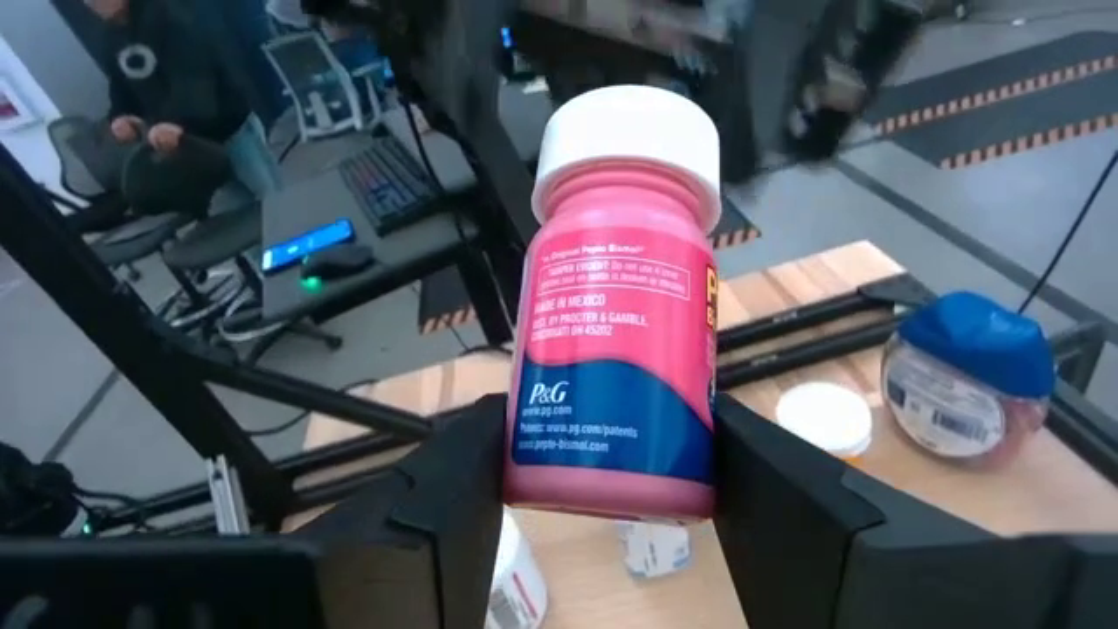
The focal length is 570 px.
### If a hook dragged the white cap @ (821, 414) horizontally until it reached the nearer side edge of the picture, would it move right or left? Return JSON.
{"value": "right"}

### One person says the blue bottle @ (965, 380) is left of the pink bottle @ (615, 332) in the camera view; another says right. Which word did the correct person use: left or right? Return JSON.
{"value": "right"}

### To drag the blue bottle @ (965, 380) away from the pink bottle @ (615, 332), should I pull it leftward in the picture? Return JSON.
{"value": "no"}

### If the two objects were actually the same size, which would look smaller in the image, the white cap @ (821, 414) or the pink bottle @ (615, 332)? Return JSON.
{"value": "the white cap"}

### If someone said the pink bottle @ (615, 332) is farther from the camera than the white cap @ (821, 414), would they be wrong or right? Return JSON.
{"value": "wrong"}

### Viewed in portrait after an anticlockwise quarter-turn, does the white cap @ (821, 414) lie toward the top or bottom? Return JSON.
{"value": "top"}

